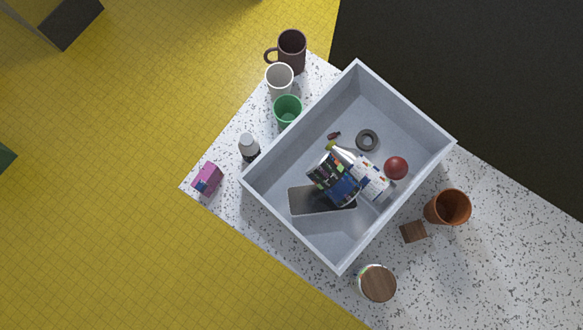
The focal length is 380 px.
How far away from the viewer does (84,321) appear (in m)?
1.640

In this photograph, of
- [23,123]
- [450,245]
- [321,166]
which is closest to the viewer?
[321,166]

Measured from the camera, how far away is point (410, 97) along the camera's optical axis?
147.4cm

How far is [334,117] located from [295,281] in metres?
0.952

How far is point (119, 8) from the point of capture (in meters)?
2.009

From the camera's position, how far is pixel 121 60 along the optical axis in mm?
1938

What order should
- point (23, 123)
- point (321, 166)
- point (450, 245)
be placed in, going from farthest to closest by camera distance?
point (23, 123) → point (450, 245) → point (321, 166)

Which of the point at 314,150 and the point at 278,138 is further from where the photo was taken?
the point at 314,150

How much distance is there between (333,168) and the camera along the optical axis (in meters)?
0.806

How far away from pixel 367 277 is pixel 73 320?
1465 mm

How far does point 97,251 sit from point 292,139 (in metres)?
1.238

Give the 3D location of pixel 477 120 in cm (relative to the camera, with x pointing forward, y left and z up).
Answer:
(133.9, -65.2, 15.6)

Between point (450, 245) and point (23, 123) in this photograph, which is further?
point (23, 123)

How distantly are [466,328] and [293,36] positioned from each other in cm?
80.4

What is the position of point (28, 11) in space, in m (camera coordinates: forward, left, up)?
(1.661, 1.144, 0.669)

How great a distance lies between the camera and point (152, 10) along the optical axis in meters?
2.009

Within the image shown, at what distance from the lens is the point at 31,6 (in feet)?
5.441

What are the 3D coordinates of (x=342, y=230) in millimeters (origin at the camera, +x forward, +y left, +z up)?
(920, -123, -158)

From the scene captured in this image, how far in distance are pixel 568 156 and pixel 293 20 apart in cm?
138.3

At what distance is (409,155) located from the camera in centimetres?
96.7

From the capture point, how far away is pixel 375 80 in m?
0.898

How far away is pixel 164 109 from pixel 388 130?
1.263 m

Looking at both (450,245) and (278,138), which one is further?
(450,245)
